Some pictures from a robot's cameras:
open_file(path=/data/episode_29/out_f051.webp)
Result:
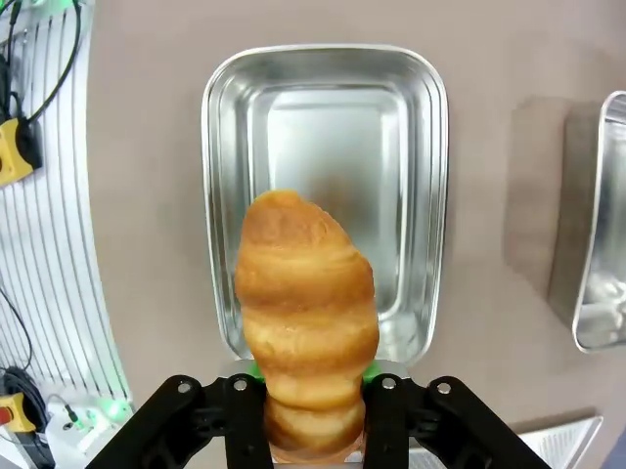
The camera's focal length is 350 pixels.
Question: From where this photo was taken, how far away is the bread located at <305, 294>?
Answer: 97 mm

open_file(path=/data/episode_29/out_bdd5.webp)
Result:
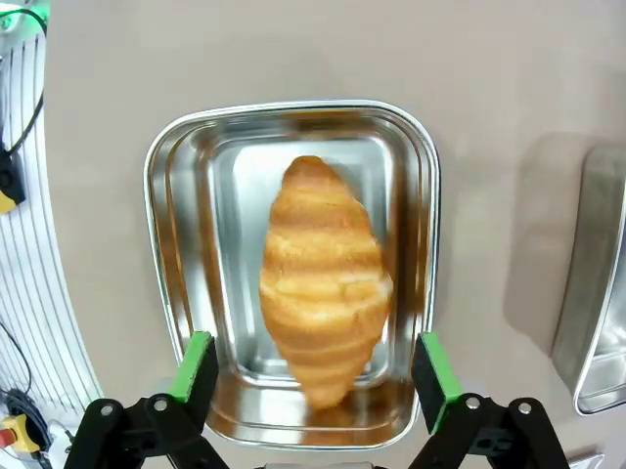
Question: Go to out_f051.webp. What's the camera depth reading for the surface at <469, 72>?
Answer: 206 mm

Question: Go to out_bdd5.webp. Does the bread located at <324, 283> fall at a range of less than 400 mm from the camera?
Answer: Yes

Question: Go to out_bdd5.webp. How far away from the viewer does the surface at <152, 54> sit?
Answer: 180 mm

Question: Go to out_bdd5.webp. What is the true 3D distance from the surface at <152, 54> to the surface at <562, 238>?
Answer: 285 mm

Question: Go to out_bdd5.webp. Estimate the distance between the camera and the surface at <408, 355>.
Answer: 189 mm

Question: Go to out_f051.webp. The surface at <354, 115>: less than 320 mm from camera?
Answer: Yes

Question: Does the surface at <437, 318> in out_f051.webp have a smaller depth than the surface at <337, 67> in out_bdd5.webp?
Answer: No

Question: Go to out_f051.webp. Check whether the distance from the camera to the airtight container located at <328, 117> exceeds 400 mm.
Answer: No

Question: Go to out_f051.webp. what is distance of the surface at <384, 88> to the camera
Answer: 204 mm

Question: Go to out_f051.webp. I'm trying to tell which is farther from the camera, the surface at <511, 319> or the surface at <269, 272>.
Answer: The surface at <511, 319>

